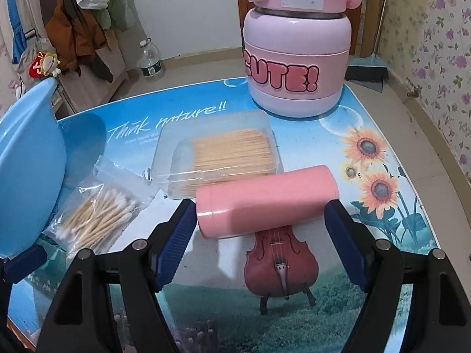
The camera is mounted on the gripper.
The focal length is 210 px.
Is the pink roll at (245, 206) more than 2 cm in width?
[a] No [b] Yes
[b] Yes
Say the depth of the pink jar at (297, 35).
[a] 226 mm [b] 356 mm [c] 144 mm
[c] 144 mm
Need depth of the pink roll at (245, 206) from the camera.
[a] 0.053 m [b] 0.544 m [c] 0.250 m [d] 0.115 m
[d] 0.115 m
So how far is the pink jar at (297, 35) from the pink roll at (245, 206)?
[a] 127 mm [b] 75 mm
[a] 127 mm
